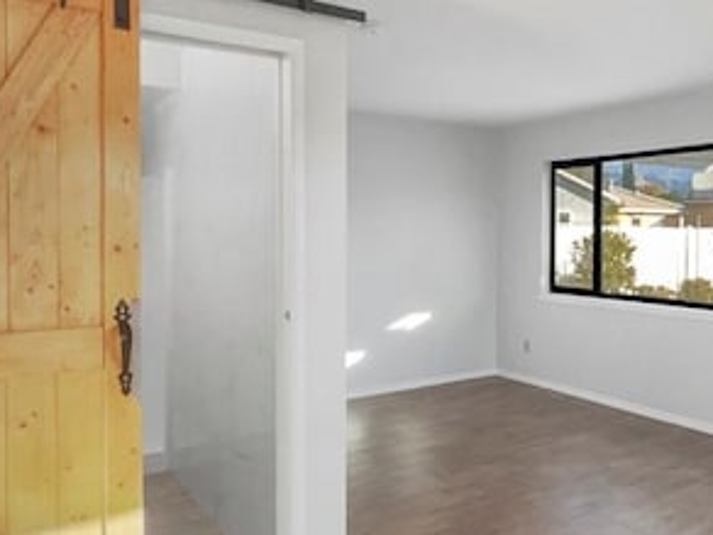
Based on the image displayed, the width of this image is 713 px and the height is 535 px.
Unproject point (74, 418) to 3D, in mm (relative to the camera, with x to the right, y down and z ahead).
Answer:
(-807, 457, 2318)

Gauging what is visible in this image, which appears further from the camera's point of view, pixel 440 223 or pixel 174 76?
pixel 440 223

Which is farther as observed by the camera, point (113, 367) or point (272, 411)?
point (272, 411)

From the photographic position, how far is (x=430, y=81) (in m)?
5.64

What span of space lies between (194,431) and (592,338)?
3800mm

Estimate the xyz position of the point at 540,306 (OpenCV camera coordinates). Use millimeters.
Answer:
(1827, 396, 7314)

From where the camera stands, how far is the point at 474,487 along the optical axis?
4354 millimetres

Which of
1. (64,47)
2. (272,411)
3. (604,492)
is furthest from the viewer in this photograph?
(604,492)

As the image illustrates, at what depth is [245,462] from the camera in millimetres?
3528

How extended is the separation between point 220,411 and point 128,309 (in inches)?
63.7

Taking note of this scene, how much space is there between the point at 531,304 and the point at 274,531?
16.1ft

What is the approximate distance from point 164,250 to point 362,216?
2.61m

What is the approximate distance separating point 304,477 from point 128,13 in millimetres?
1553

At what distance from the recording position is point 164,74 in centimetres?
458

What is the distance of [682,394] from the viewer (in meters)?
5.67

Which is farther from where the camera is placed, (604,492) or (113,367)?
(604,492)

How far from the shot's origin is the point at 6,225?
2268 mm

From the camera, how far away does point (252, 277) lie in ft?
11.0

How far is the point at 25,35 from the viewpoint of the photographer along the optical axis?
7.67 feet

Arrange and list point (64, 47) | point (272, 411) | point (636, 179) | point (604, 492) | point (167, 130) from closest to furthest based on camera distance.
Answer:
point (64, 47)
point (272, 411)
point (604, 492)
point (167, 130)
point (636, 179)

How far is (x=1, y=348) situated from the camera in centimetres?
223

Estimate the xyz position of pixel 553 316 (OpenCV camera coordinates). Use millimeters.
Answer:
(1910, 481, 7151)

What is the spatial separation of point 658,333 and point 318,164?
4.20 metres
